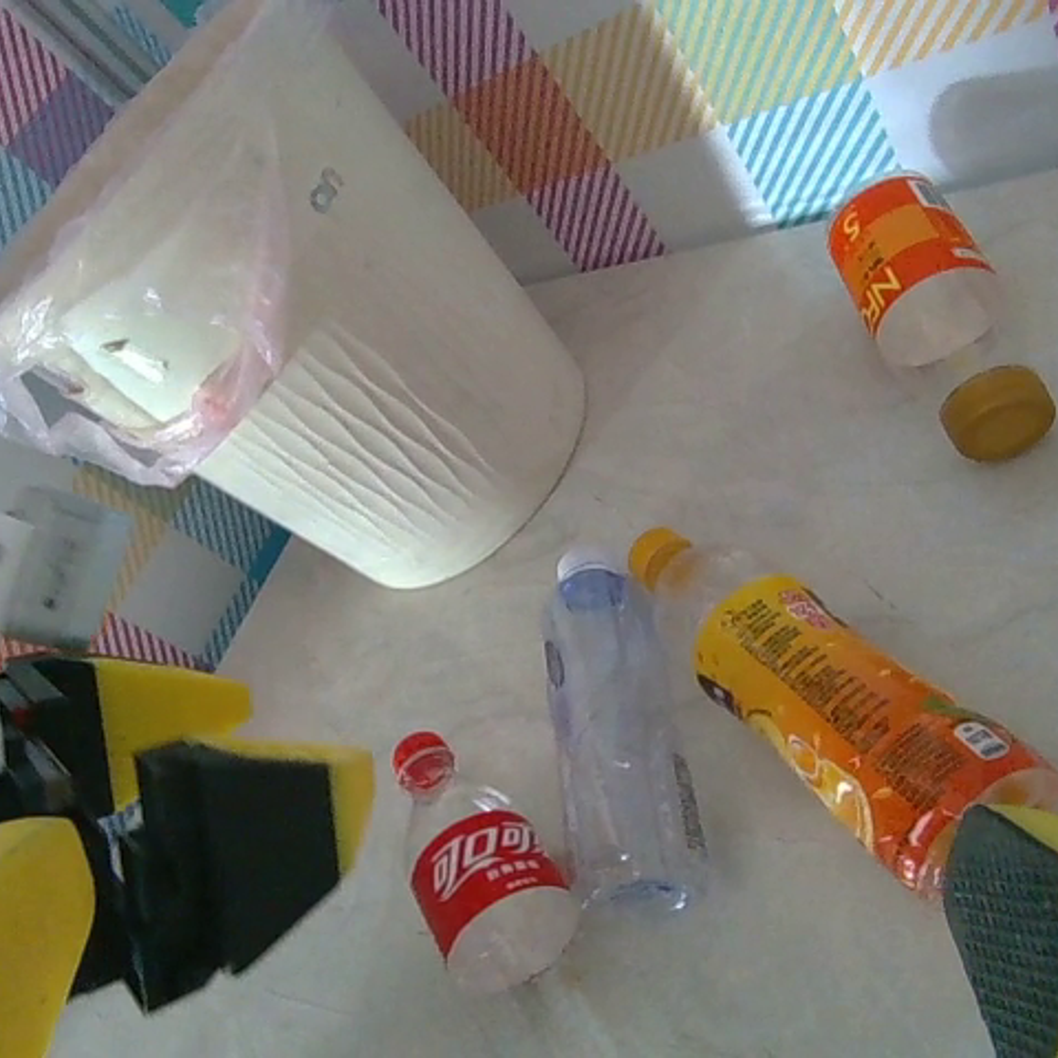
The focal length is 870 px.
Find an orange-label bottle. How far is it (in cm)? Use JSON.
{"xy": [911, 274], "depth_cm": 39.0}
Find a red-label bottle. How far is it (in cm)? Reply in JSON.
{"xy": [481, 884], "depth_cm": 35.6}
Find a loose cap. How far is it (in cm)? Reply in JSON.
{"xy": [999, 411], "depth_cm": 35.1}
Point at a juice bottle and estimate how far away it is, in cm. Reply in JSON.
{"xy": [845, 715], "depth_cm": 29.7}
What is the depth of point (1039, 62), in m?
0.416
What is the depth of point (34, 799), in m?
0.216
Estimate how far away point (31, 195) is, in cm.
66.5
